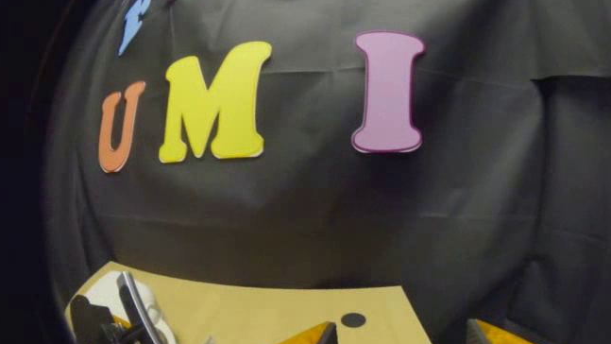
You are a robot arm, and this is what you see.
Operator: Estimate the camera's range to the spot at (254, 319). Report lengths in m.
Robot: 0.640
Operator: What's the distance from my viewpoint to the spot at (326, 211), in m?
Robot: 0.752
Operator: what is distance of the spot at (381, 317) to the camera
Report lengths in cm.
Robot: 61.3
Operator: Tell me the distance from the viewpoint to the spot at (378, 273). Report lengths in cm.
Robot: 75.1
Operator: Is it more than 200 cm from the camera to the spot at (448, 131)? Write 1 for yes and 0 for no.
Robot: 0
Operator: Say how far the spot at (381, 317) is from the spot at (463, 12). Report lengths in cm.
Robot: 92.6
